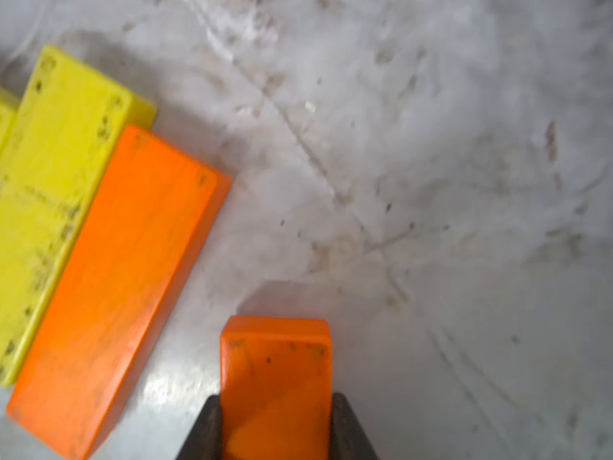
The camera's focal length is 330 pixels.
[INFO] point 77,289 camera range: 9 centimetres
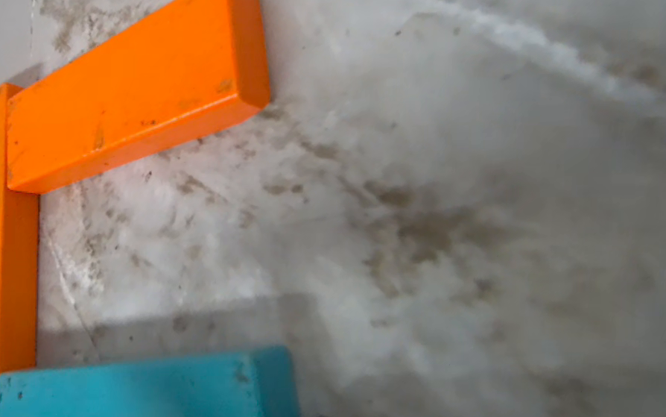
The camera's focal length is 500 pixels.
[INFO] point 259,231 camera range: 11 centimetres
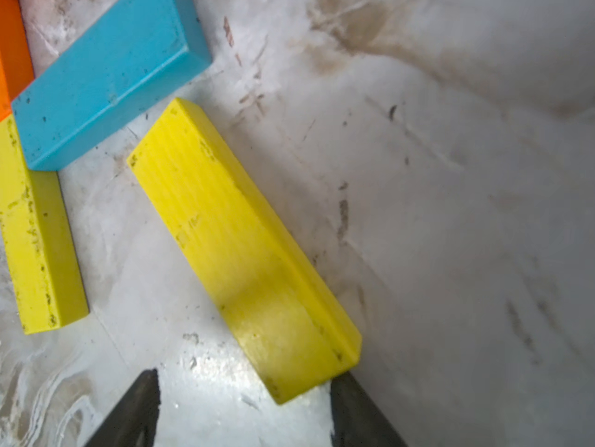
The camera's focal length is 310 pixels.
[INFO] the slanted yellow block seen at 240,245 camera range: 9 centimetres
